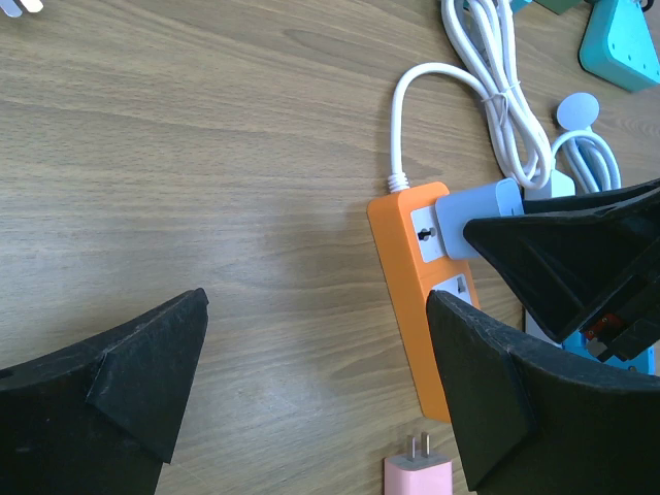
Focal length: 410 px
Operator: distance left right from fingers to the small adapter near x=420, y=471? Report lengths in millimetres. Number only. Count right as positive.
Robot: 58
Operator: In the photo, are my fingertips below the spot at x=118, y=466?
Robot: no
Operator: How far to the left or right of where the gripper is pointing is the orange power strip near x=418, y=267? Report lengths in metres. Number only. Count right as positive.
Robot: 0.058
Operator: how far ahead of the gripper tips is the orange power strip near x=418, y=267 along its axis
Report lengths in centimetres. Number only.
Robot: 6.7
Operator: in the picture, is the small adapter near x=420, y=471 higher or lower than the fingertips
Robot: lower
